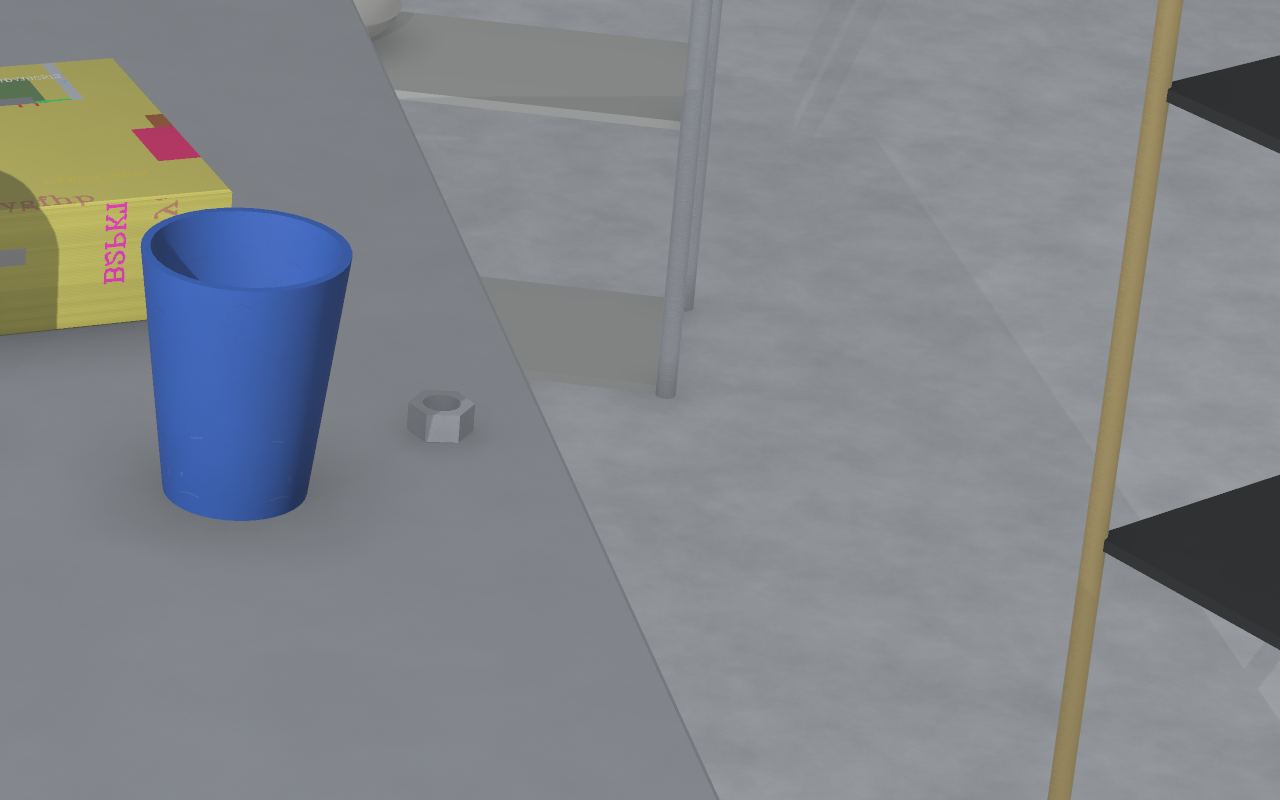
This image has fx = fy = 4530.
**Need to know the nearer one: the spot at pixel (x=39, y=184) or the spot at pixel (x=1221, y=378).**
spot at pixel (x=39, y=184)

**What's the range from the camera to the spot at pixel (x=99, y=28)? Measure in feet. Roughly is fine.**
6

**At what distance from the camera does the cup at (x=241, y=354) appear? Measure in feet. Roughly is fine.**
5

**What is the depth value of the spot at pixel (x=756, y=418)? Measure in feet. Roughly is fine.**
11

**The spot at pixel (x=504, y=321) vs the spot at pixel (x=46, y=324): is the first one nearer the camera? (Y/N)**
N.

